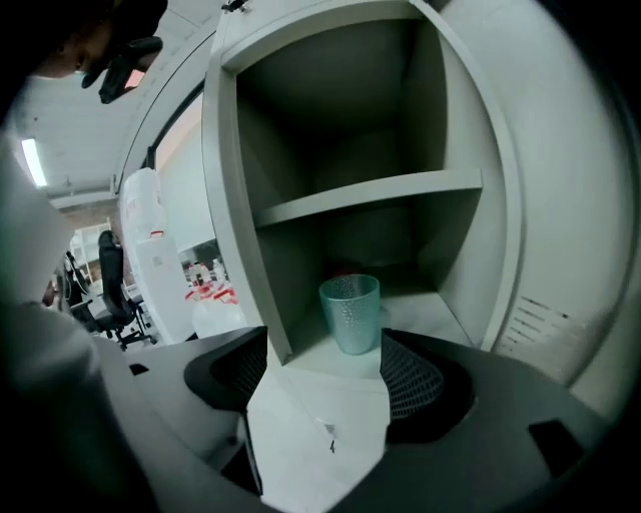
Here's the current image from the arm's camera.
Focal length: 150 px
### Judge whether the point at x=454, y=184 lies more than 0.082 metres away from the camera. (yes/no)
yes

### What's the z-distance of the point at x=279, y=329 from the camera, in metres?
Depth: 0.198 metres.

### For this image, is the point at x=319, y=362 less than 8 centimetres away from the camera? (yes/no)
no

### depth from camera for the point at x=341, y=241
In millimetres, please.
Estimated at 527 millimetres.

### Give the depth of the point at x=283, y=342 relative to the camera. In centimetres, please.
Around 20.1 centimetres.

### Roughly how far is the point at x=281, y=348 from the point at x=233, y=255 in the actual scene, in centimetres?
Looks like 14.5 centimetres.

